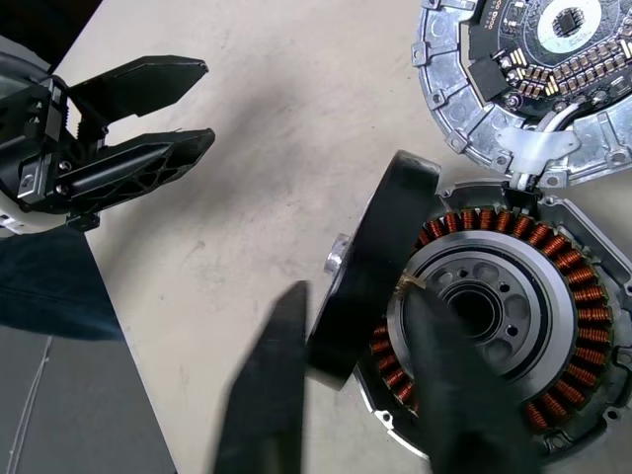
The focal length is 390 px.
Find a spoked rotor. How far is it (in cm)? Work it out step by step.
Location: (369, 261)
Edges: (343, 255), (395, 281)
Apparent size = √((395 - 343)² + (281 - 255)²) = 58 px
Physical size ≈ 1.3 cm
Depth = focal length · physical size / apparent size = 390 · 1.3 / 58 = 8.7 cm
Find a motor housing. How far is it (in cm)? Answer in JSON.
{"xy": [494, 327], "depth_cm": 11.5}
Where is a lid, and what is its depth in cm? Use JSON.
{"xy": [532, 90], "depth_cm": 11.2}
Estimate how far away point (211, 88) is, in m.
0.293
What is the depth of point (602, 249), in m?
0.109
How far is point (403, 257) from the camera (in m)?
0.087
